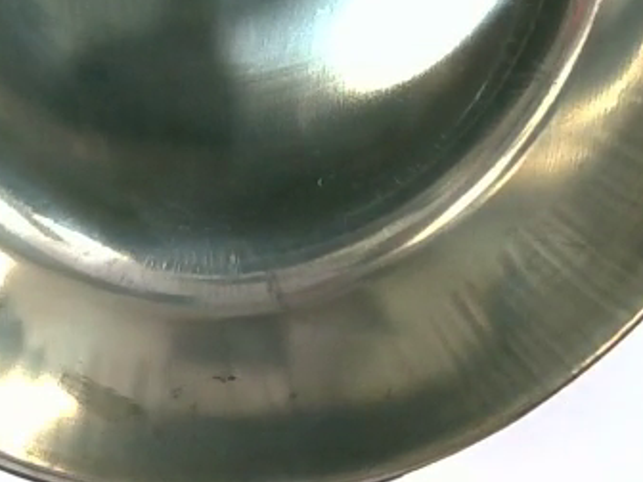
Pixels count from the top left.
estimated depth of pixel (50, 387) - 3in
pixel (104, 240) distance to camera - 4in
pixel (209, 481) camera range - 3in
pixel (498, 6) camera range - 4in
viewer distance to pixel (69, 322) - 4in
range to pixel (594, 241) - 4in
sensor-to-pixel (243, 240) distance - 4in
